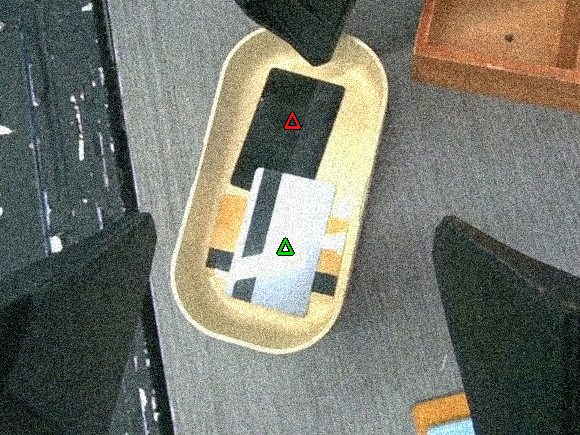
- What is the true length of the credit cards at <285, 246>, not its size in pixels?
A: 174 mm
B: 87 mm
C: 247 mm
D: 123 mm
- B
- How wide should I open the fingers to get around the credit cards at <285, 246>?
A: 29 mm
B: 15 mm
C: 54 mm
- C
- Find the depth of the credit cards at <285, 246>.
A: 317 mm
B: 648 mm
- A
